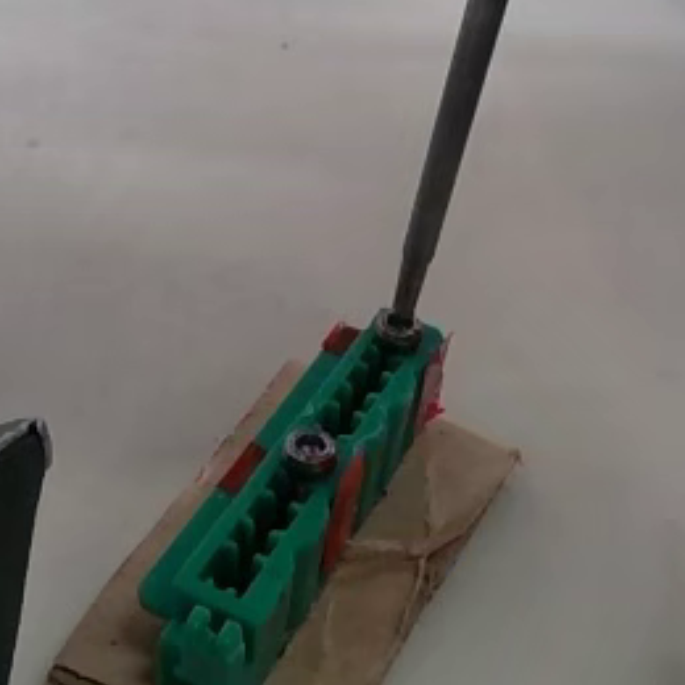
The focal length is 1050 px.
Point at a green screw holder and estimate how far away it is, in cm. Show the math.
Pixel: (233, 588)
Endpoints: (226, 475), (341, 549)
Apparent span = sqrt((341 - 226)**2 + (549 - 475)**2) = 137 px
Real span ~ 1.3 cm
Distance = focal length * real span / apparent span = 1050 * 1.3 / 137 = 10.0 cm
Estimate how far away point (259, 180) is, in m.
0.16
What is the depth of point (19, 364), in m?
0.13
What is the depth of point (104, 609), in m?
0.10
